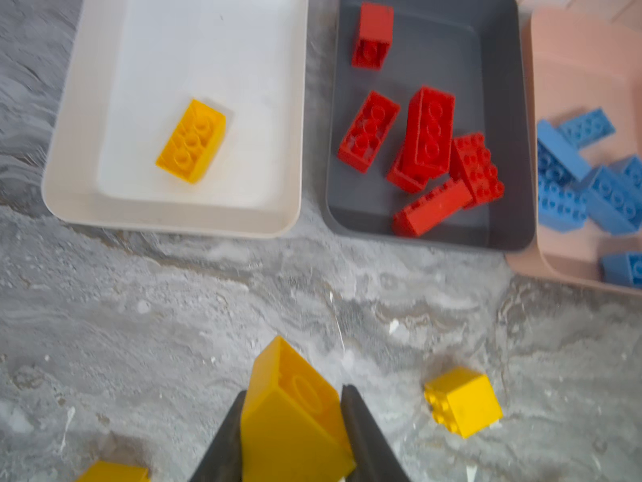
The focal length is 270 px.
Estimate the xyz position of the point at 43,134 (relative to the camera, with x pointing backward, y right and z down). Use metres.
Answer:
(-0.219, -0.247, -0.089)

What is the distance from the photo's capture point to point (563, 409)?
0.269m

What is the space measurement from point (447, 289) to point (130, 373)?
0.284 m

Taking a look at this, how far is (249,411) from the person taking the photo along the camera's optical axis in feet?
0.223

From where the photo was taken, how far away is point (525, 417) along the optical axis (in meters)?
0.259

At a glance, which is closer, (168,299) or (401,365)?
(168,299)

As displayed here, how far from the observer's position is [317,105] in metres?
0.279

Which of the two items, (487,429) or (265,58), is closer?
(487,429)

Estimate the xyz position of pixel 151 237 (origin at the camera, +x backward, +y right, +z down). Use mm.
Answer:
(-221, -148, -3)

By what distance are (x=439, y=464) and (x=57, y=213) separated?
351 millimetres

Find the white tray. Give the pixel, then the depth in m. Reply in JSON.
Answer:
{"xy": [209, 62], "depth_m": 0.262}

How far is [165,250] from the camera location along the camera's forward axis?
0.726ft

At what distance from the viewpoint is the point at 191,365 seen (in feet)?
0.683

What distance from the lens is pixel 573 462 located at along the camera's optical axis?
26.1 cm

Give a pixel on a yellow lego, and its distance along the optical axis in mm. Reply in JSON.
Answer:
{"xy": [289, 421], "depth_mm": 67}

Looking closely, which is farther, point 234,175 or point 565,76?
point 565,76

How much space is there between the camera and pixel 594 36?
336 millimetres

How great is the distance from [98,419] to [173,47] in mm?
314

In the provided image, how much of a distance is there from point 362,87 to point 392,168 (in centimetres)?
9.7
